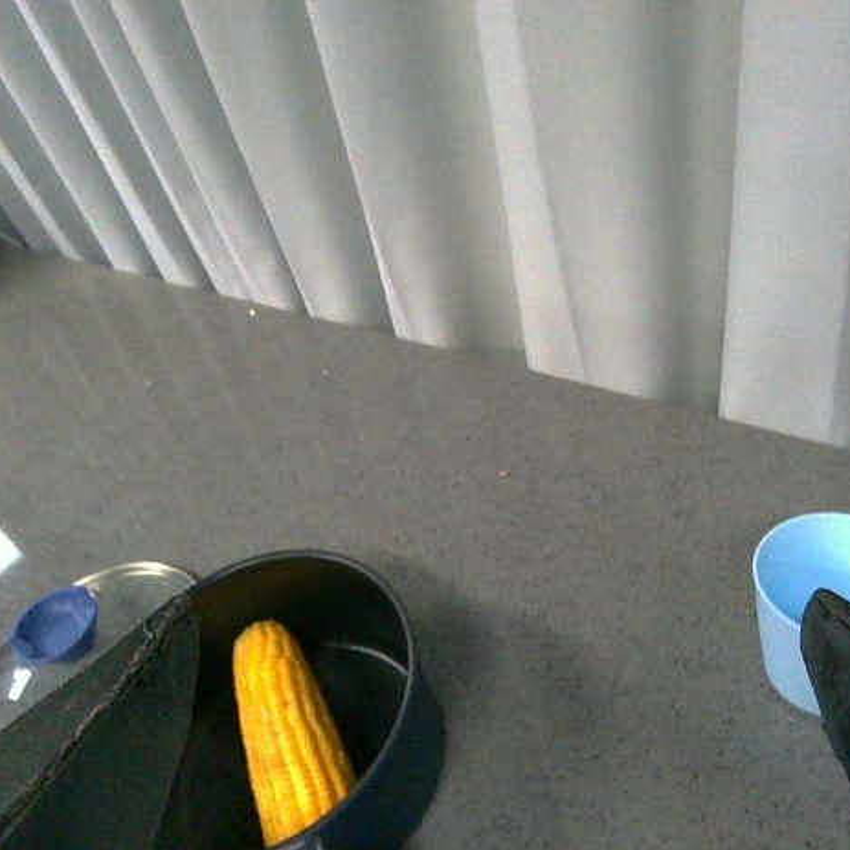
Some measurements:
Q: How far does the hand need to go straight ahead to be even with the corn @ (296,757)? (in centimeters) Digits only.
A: 15.4
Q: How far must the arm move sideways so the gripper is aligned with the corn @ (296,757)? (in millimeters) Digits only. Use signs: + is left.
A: 76
